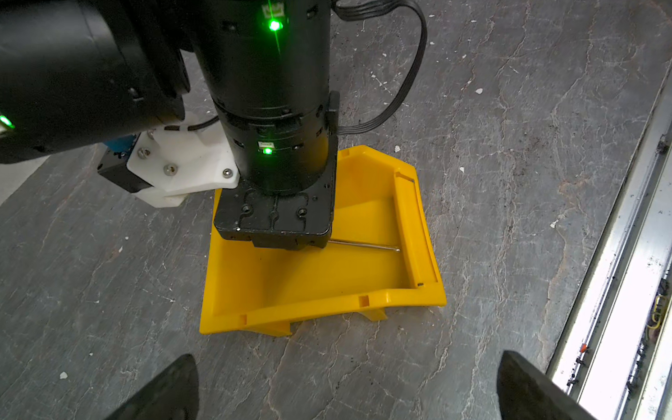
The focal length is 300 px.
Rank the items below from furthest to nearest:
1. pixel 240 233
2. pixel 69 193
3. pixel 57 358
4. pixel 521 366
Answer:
pixel 69 193, pixel 57 358, pixel 240 233, pixel 521 366

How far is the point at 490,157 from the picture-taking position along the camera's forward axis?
30.1 cm

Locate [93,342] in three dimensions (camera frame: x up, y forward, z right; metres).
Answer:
(-0.137, 0.348, -0.268)

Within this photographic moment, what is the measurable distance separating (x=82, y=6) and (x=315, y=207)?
125mm

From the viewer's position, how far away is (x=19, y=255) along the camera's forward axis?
0.439 metres

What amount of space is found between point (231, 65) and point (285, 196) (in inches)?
3.19

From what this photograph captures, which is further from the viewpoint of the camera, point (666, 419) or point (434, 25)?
point (434, 25)

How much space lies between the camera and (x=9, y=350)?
37.8 centimetres

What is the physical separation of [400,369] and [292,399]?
0.097 meters

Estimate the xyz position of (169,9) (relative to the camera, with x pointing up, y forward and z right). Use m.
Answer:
(0.068, 0.111, -0.060)

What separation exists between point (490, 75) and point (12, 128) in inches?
15.27

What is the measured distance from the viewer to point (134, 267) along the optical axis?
1.226ft

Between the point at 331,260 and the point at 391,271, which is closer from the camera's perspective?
the point at 391,271

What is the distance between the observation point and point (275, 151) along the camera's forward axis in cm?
15.7

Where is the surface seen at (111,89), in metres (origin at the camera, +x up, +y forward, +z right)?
(0.039, 0.106, -0.077)

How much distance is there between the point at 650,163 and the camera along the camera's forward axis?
0.846 ft

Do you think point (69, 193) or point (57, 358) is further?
point (69, 193)

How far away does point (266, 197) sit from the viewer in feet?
0.613

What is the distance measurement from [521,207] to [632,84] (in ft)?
0.560

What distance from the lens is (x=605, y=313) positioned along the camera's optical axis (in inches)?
8.93

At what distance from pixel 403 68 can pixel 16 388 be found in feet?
1.852

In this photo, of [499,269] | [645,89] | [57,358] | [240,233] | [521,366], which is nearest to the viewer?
[521,366]

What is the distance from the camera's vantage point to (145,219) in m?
0.399
